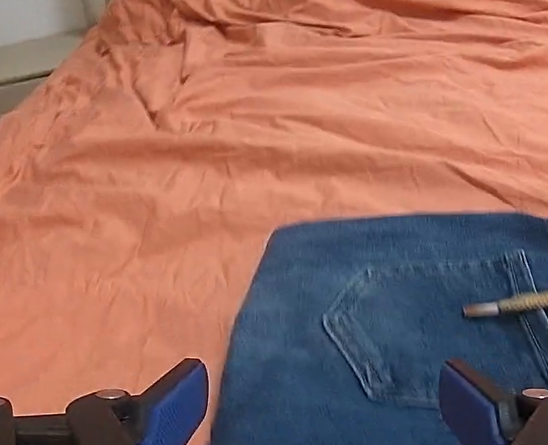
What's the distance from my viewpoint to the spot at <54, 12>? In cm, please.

145.8 cm.

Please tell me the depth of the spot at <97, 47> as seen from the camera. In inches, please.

43.2 in.

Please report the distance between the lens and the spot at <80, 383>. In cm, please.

33.8 cm.

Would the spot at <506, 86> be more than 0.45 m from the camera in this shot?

Yes.

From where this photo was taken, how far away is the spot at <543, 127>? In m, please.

0.568 m.

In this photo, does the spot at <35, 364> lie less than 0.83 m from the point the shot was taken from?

Yes.

